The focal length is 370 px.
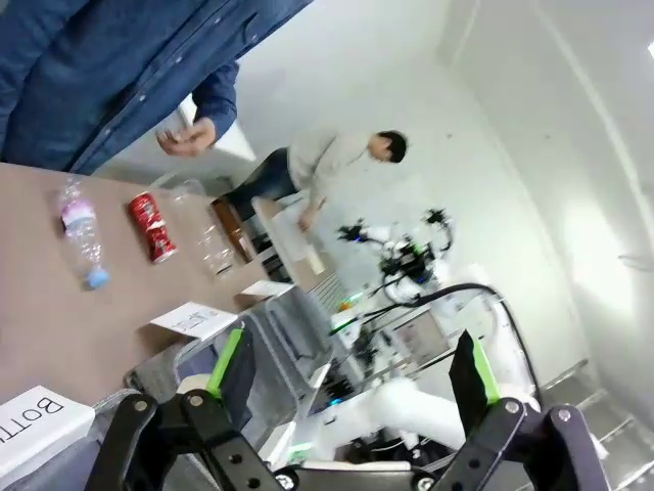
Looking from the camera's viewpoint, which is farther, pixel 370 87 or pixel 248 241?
pixel 370 87

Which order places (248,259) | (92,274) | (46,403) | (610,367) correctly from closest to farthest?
(46,403) → (92,274) → (248,259) → (610,367)

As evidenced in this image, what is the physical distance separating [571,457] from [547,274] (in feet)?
12.115

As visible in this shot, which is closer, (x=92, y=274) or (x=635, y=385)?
(x=92, y=274)

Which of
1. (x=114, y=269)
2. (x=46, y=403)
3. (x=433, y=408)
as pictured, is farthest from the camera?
(x=433, y=408)

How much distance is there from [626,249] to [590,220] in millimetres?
416

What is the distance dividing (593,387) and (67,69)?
4.242 metres

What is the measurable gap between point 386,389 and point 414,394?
0.232ft

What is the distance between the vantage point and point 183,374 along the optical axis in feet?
1.826

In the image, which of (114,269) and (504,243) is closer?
(114,269)

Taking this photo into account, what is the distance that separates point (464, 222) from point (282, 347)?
9.692 ft

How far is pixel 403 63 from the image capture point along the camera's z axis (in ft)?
10.448

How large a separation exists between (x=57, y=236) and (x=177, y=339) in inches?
10.53

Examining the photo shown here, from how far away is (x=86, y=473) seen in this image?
0.298m

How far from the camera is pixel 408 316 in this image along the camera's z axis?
2666mm

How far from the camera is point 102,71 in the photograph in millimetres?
437

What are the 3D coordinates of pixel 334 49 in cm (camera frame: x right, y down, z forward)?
(5.8, -152.8, 253.5)

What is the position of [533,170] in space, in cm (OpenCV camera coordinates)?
(176.0, -68.5, 276.7)

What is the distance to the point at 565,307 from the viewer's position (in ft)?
10.130

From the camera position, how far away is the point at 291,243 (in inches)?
84.22

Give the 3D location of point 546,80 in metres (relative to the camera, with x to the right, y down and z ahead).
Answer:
(1.423, -1.107, 1.933)

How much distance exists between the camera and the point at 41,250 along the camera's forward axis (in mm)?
402

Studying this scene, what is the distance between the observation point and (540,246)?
3133mm
